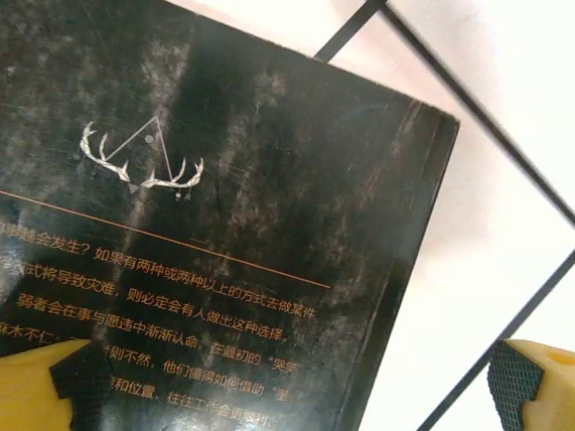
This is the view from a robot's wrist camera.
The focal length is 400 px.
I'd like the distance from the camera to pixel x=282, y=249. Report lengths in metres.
0.096 metres
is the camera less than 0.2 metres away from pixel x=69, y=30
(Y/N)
Y
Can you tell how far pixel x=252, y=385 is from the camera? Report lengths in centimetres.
9.7 centimetres
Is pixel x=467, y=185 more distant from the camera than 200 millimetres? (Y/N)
N
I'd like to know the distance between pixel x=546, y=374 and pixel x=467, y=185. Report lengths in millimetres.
58 millimetres
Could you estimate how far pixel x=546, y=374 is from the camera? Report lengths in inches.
2.9 inches
